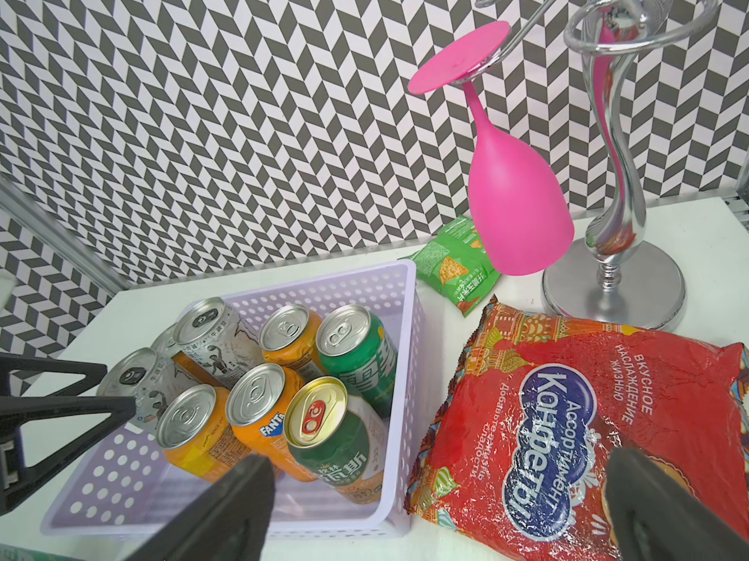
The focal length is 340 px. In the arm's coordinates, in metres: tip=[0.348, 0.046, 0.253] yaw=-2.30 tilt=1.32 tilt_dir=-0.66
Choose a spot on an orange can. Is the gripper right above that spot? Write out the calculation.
Orange can: pixel (266, 417)
Spot straight below the gripper: below the picture
Gap right in the picture ~ -0.168 m
Gap up in the picture ~ 0.097 m
Picture right, in the arm's axes = (cos(yaw), sin(yaw)) = (cos(-2.30), sin(-2.30)) = (-0.666, -0.746)
Picture up, in the arm's axes = (-sin(yaw), cos(yaw)) = (0.746, -0.666)
Move = gap right * picture right + gap up * picture up = -0.168 * (-0.666, -0.746) + 0.097 * (0.746, -0.666) = (0.184, 0.061) m
Target = tip + move = (0.348, 0.046) + (0.184, 0.061) = (0.532, 0.107) m
Distance to move = sqrt(0.184**2 + 0.061**2) = 0.194 m
Lined up (within 0.02 m)? 0.194 >= 0.02, so no
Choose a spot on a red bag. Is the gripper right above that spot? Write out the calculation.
Red bag: pixel (594, 398)
Spot straight below the gripper: below the picture
Gap right in the picture ~ 0.093 m
Gap up in the picture ~ 0.110 m
Picture right, in the arm's axes = (cos(yaw), sin(yaw)) = (cos(-2.30), sin(-2.30)) = (-0.666, -0.746)
Picture up, in the arm's axes = (-sin(yaw), cos(yaw)) = (0.746, -0.666)
Move = gap right * picture right + gap up * picture up = 0.093 * (-0.666, -0.746) + 0.110 * (0.746, -0.666) = (0.020, -0.143) m
Target = tip + move = (0.348, 0.046) + (0.020, -0.143) = (0.368, -0.097) m
Distance to move = sqrt(0.020**2 + (-0.143)**2) = 0.144 m
Lined up (within 0.02 m)? 0.144 >= 0.02, so no
